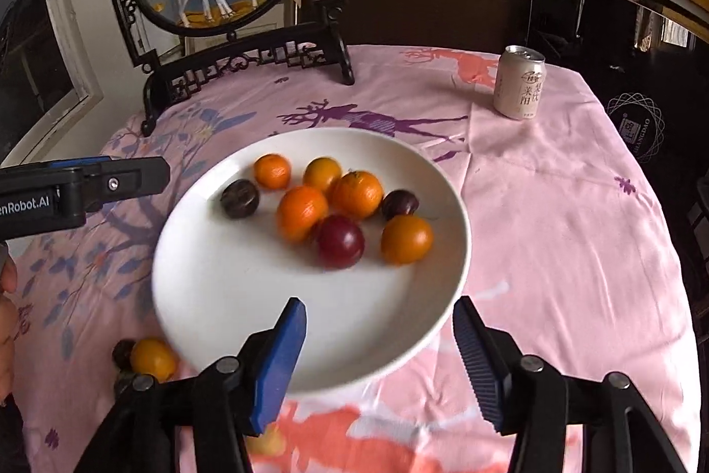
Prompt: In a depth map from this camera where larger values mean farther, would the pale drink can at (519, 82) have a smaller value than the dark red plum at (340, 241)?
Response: no

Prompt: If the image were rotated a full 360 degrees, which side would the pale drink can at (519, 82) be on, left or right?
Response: right

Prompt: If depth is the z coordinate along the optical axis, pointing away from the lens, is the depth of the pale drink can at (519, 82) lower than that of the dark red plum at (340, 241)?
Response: no

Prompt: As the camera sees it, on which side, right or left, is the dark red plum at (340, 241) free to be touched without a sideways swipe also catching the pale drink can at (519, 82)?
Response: left

